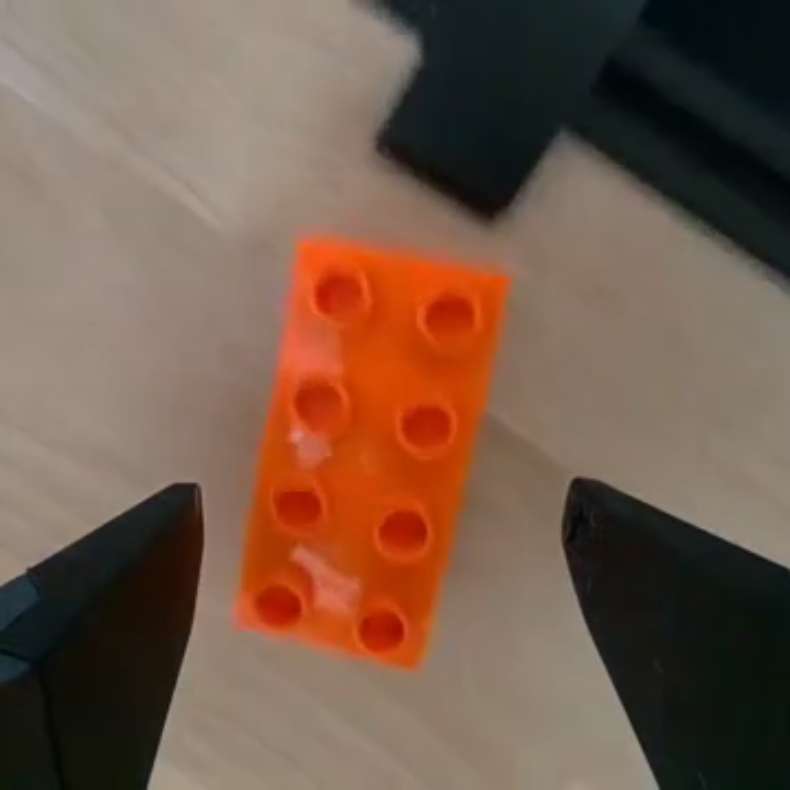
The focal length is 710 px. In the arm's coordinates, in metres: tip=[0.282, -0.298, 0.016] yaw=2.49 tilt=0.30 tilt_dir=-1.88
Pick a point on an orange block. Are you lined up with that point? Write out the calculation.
Orange block: at (374, 453)
Going straight down, the gripper lands at: (383, 518)
Gap right in the picture ≈ -0.002 m
Gap up in the picture ≈ 0.011 m
Picture right, in the arm's axes = (cos(yaw), sin(yaw)) = (cos(2.49), sin(2.49)) = (-0.795, 0.606)
Picture up, in the arm's axes = (-sin(yaw), cos(yaw)) = (-0.606, -0.795)
Move = gap right · picture right + gap up · picture up = -0.002 · (-0.795, 0.606) + 0.011 · (-0.606, -0.795) = (-0.005, -0.010) m
Target = tip + move = (0.282, -0.298) + (-0.005, -0.010) = (0.277, -0.308) m
Length of the move = √((-0.005)² + (-0.010)²) = 0.011 m
Lined up (within 0.02 m)? 0.011 < 0.02, so yes
